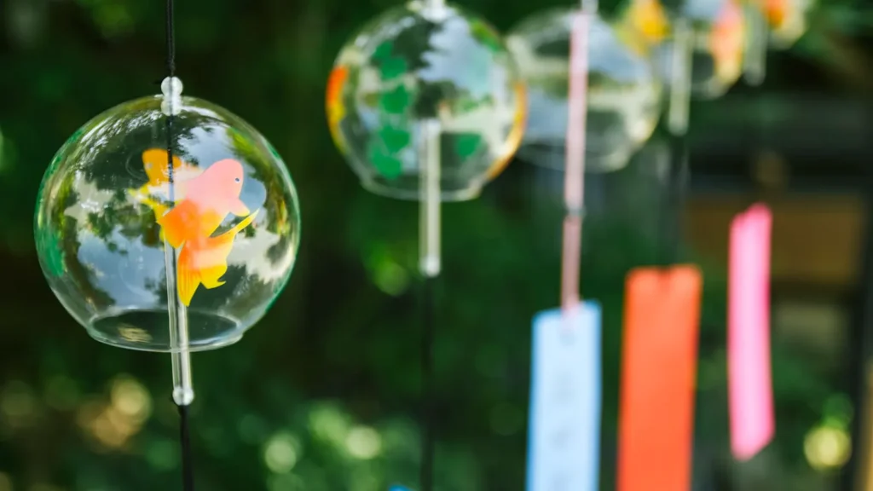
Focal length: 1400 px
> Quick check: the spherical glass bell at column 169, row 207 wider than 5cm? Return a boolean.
true
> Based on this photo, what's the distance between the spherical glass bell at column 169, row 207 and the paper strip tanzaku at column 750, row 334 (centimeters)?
I'd say 40.4cm.
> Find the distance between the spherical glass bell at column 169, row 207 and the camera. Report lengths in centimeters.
The depth is 40.2cm.
